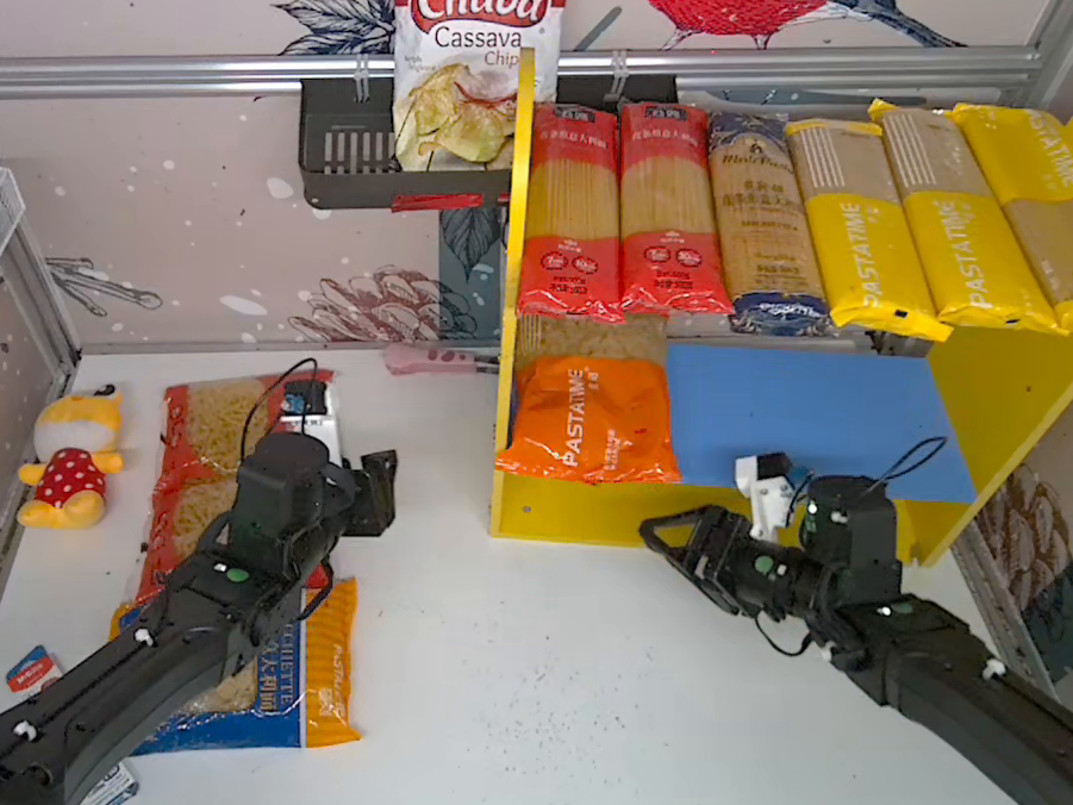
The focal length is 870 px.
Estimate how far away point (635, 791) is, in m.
0.84
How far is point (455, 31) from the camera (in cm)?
84.9
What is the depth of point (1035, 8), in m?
0.92
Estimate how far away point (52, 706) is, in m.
0.48
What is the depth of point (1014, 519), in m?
1.02
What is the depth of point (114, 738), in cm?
49.8
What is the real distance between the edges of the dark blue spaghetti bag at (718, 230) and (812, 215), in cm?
8.5
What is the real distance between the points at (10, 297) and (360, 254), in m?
0.47
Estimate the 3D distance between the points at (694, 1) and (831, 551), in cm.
60.7
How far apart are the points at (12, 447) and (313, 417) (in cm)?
62.6
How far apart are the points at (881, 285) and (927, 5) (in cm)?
43.8
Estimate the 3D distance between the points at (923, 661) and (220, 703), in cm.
62.7
